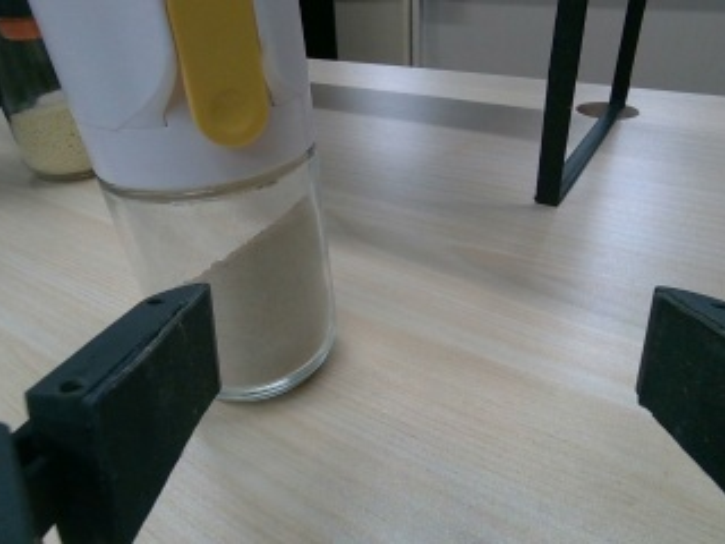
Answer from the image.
Between point (583, 381) and point (5, 46), the more distant from the lens is point (5, 46).
Straight-line distance, point (447, 216) to point (393, 511): 17.8 cm.
Out of point (472, 325) and point (393, 511), the one further from the camera is point (472, 325).
Point (717, 26) is at a depth of 109.1 cm.
For point (132, 347) versus point (447, 216), closer to the camera is point (132, 347).
